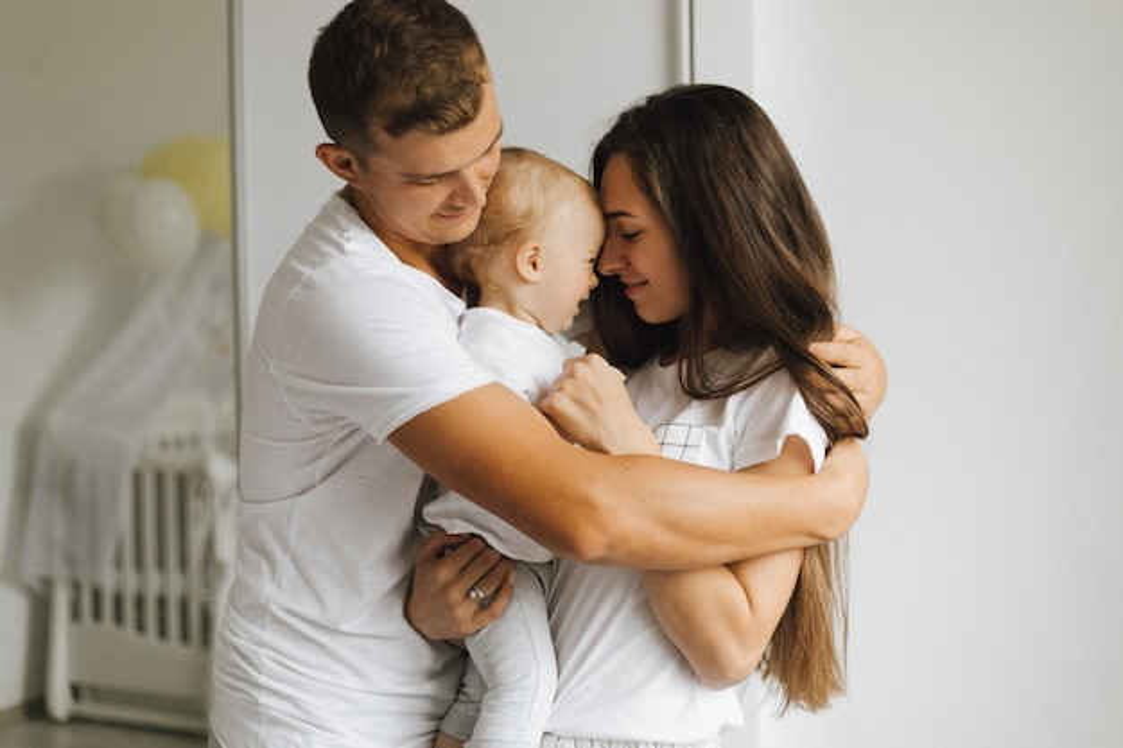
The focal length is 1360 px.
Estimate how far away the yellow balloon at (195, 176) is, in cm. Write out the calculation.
Opposite edges: (222, 138), (222, 236)
Actual span ≈ 19.7 cm
Apparent span = 236 - 138 = 98 px
Depth = focal length * actual span / apparent span = 1360 * 19.7 / 98 = 273.4 cm
